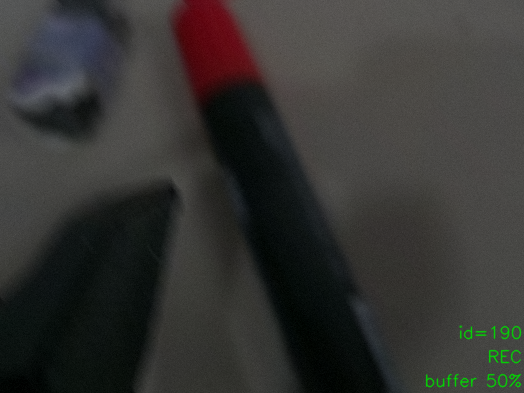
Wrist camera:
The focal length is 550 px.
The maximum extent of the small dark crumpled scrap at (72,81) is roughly 37 mm.
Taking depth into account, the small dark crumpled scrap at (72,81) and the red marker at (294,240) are 60 mm apart.
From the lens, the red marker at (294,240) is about 104 mm away.
